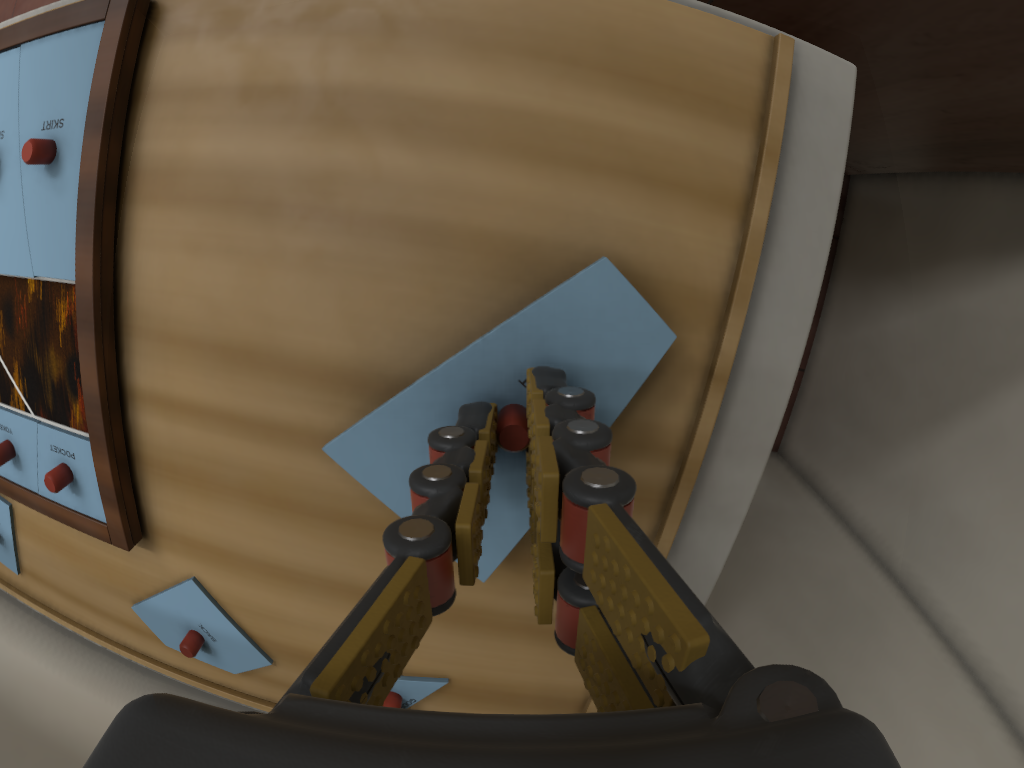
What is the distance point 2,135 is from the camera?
0.513 feet

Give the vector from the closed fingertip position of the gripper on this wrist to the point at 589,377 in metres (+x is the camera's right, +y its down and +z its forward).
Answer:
(0.028, -0.023, 0.017)

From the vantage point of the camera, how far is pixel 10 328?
0.195 meters

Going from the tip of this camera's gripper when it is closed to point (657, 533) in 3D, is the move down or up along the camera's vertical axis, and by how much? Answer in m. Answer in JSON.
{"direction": "down", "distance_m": 0.052}

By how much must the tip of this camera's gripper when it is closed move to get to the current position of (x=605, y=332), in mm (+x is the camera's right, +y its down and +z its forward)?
(33, -39, 11)

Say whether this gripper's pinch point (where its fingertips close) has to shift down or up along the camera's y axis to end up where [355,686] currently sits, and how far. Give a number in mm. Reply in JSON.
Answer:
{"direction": "down", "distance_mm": 27}

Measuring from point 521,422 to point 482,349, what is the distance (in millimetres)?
30

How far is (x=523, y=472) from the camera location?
0.645ft

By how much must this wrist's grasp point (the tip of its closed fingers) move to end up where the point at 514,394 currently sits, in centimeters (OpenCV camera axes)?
(0.1, -1.7, 1.9)

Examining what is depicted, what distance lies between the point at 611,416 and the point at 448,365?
63mm

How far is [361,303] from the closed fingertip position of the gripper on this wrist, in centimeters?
9.1

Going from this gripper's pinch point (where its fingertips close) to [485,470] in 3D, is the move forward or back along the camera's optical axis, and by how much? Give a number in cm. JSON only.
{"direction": "back", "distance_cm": 3.1}

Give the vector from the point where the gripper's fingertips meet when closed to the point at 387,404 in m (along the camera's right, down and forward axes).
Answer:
(-0.046, -0.013, 0.021)

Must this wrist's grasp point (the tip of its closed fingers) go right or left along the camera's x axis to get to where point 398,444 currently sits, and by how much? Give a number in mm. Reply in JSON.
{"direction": "left", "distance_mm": 43}

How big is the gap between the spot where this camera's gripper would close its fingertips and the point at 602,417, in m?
0.041

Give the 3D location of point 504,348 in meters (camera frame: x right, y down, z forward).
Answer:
(-0.003, -0.013, 0.181)

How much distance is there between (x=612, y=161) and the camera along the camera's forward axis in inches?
7.32

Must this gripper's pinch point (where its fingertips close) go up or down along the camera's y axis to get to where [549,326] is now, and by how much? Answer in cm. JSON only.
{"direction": "up", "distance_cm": 4.1}

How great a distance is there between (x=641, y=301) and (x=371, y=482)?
125 mm

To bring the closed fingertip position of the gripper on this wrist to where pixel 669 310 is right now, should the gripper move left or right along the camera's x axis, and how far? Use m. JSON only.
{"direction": "right", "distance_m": 0.065}
